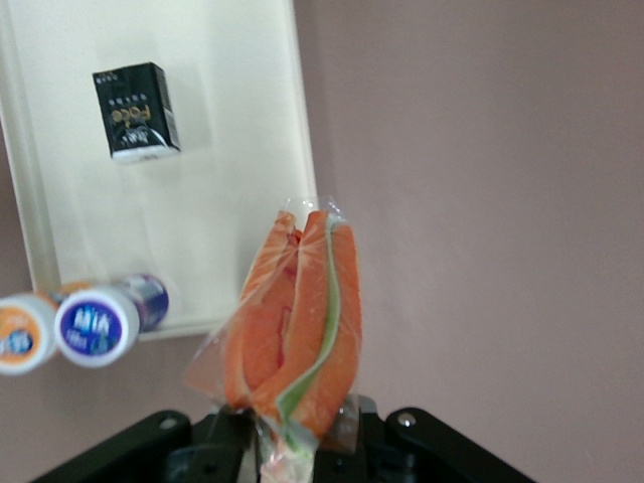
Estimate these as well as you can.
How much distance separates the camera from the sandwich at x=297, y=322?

0.120 m

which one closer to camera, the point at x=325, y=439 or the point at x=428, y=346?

the point at x=325, y=439

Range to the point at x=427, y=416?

0.103 m

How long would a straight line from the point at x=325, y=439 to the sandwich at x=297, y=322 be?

0.036 m

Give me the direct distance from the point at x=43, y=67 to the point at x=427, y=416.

0.420 m

